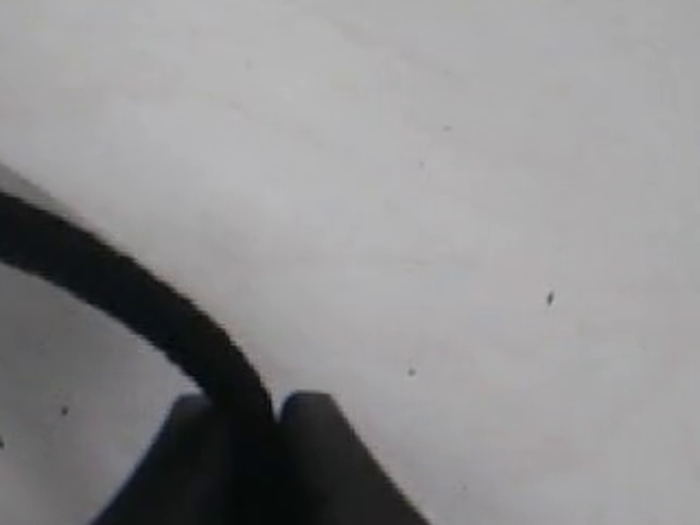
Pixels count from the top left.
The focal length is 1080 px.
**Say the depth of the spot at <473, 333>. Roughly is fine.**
19 centimeters

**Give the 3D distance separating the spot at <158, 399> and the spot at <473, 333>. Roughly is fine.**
6 centimeters

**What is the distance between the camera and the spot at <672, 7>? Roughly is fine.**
20 centimeters

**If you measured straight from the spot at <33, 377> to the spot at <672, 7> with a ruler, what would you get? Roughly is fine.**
13 centimeters

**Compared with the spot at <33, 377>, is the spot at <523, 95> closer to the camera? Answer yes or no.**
no

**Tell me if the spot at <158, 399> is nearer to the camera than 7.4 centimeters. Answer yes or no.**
no

